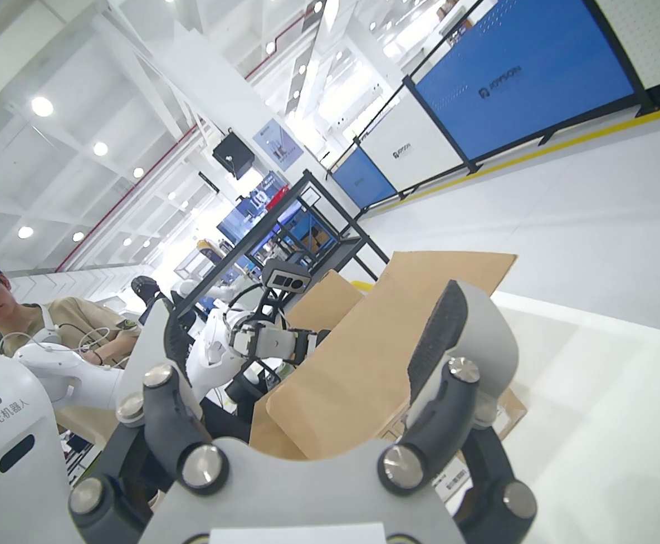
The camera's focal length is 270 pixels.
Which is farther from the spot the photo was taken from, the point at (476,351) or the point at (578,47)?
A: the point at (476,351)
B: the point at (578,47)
B: the point at (578,47)
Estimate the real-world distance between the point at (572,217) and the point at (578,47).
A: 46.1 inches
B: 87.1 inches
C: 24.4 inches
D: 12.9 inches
A: 46.1 inches
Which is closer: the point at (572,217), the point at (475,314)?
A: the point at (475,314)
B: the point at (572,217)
A: the point at (475,314)
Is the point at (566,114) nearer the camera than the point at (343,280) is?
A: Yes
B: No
B: No
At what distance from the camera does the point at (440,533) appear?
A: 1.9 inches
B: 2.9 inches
A: 1.9 inches
